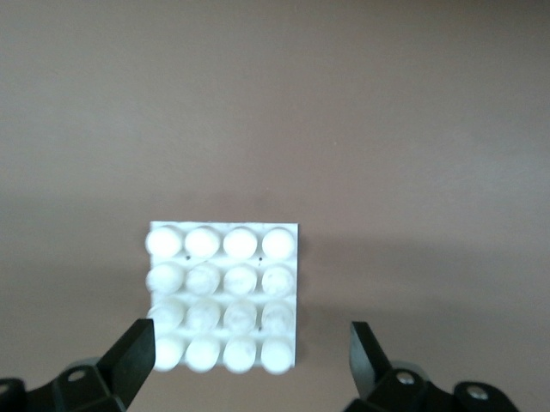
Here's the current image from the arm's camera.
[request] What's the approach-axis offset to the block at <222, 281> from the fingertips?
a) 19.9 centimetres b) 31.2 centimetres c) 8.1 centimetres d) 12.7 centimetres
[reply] d
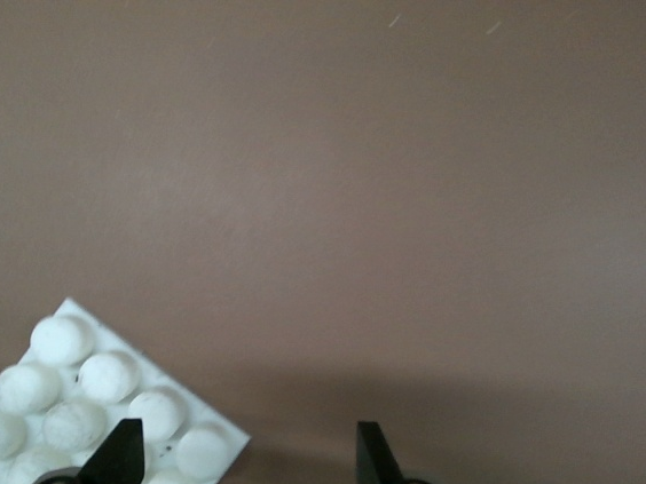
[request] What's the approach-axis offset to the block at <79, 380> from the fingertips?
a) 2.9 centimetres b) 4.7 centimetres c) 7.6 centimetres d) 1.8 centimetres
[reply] c
